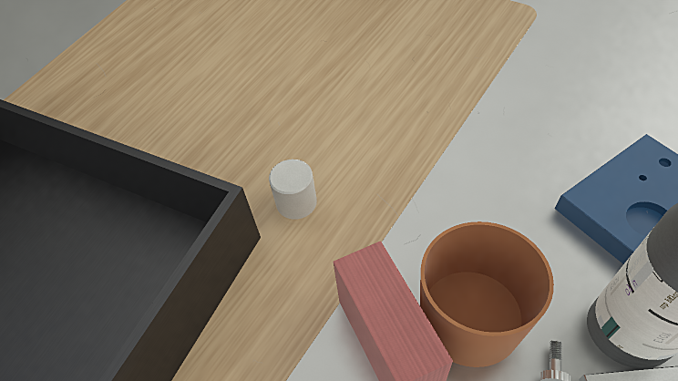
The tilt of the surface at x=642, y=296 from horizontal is 90°.
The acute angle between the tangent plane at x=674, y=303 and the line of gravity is 0°.
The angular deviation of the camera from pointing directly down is 36°.
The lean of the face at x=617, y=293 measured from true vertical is 0°.
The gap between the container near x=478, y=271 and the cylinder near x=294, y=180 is 3.6 in.
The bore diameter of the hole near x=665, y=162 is 0.3 in.
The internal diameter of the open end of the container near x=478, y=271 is 2.3 in.
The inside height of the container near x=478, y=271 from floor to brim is 1.9 in.
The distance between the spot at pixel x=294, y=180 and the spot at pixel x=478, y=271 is 4.9 in.
